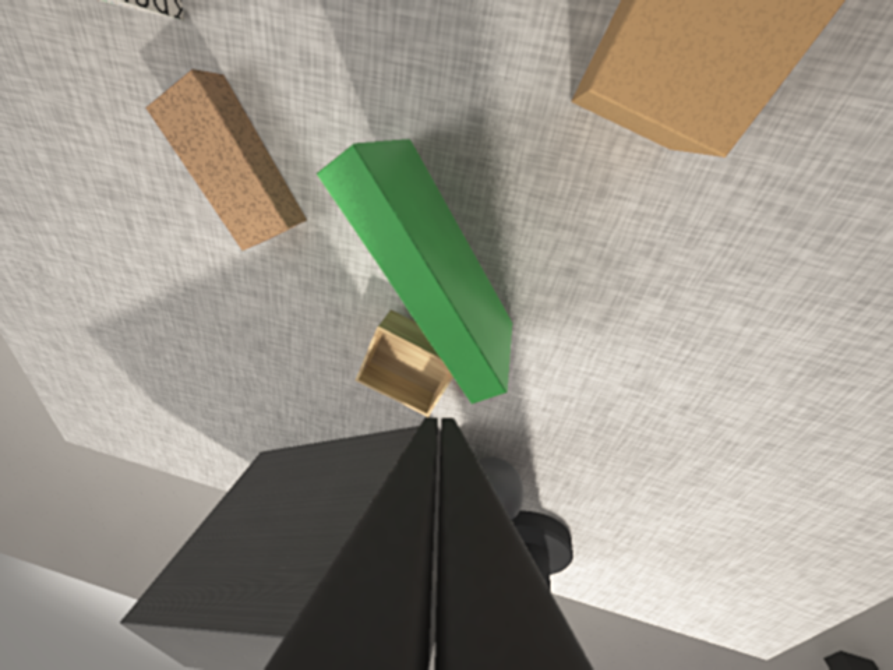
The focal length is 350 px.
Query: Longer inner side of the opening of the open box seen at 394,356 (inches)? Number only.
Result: 2.5
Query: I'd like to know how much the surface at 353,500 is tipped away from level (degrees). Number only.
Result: 90
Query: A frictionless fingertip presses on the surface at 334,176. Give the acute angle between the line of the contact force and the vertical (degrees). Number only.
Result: 0
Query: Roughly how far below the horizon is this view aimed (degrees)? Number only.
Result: 58
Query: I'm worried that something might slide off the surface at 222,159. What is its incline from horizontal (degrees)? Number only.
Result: 0
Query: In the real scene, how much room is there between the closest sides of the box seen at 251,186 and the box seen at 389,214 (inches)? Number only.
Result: 2.8
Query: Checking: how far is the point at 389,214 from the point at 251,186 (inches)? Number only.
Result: 5.0
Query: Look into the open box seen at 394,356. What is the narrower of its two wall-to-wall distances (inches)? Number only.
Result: 2.1
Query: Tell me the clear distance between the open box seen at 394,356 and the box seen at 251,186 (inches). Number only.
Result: 3.4
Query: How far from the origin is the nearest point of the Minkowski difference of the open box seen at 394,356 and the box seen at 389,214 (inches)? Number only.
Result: 0.9
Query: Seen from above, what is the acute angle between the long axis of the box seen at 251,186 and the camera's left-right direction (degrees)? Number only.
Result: 66
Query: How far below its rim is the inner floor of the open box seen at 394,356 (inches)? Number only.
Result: 1.0
